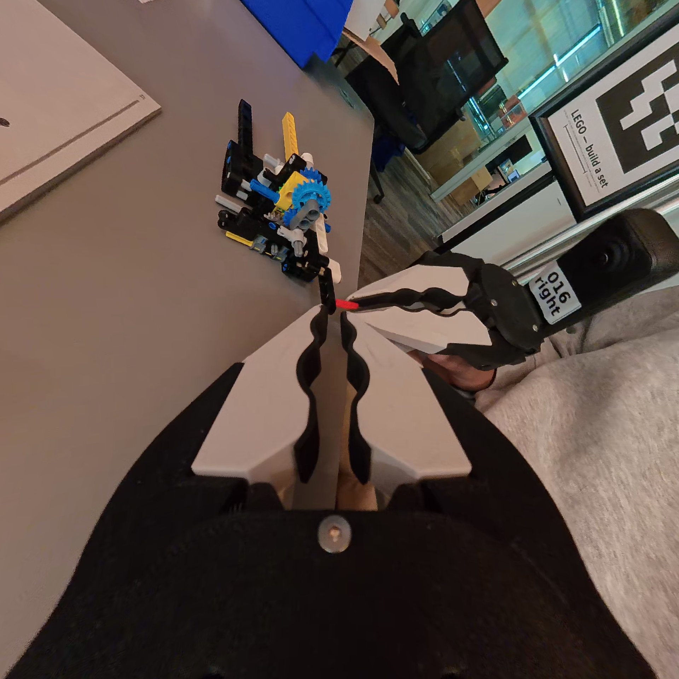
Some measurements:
How far into the scene is the partly built Lego model at [279, 205], counting from the camera (centimetres)?

16.5 cm

How far into the scene is the thin black beam at [326, 288], counting from the camera (centimetres)?

16.0 cm

How far into the scene is the grey table at [110, 294], counting from the camera (centimetres)?

11.9 cm

How far into the scene is the pin at [345, 304], counting from the camera (centimetres)?

16.6 cm

How far into the scene is the surface at [168, 465], counting from the camera (centimetres)?

6.5 cm

